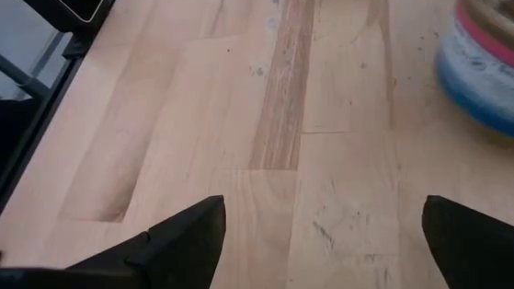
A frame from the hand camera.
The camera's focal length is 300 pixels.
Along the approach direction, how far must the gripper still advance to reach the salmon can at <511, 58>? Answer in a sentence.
The fingertips would draw level with the salmon can at <511, 58> after a forward move of 1.7 cm.
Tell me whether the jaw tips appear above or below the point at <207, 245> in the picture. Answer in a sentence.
In the picture, the jaw tips are above the point at <207, 245>.
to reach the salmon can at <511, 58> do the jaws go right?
yep
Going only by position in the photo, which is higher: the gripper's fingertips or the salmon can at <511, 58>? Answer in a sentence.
The salmon can at <511, 58> is higher in the photo.
